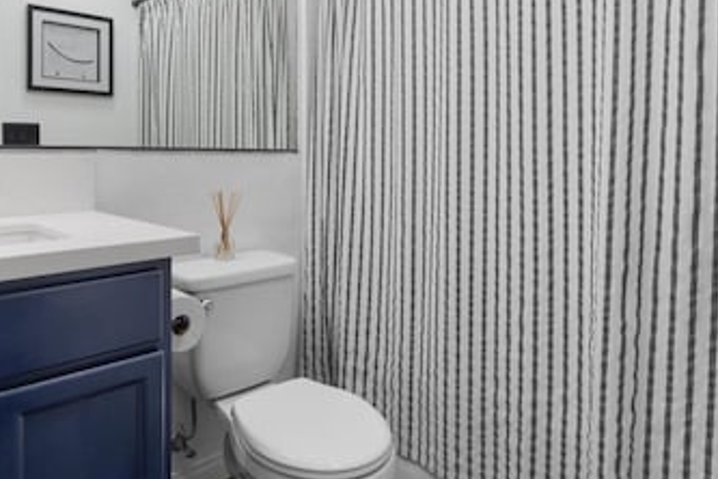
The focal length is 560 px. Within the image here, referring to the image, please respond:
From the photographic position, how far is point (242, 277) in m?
1.57

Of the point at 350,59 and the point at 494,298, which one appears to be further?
the point at 350,59

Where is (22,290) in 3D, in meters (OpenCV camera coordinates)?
(-0.53, 0.08, 0.84)

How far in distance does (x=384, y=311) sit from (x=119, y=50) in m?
1.11

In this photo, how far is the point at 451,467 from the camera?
1670mm

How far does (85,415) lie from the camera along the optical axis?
0.94m

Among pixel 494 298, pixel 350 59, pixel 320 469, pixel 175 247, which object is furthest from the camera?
pixel 350 59

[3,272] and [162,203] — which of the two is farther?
[162,203]

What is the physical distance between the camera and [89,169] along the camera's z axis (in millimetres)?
1362

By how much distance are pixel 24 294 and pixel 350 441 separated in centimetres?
79

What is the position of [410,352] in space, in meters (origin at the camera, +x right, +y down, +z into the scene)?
(0.14, 0.32, 1.73)

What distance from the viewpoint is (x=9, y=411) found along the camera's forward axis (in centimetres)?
85

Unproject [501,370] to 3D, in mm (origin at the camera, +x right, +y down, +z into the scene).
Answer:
(348, 314, 1519)

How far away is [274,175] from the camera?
1.92 meters

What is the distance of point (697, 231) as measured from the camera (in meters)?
1.17

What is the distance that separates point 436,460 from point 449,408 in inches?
6.5

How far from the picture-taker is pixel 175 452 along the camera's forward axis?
1751 mm

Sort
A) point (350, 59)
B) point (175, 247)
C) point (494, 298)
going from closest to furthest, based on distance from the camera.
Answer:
point (175, 247) < point (494, 298) < point (350, 59)

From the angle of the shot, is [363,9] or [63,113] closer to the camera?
[63,113]

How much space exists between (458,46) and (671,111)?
1.81ft

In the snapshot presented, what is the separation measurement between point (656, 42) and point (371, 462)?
3.49 ft

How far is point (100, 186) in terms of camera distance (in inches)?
58.1

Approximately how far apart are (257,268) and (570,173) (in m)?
0.86
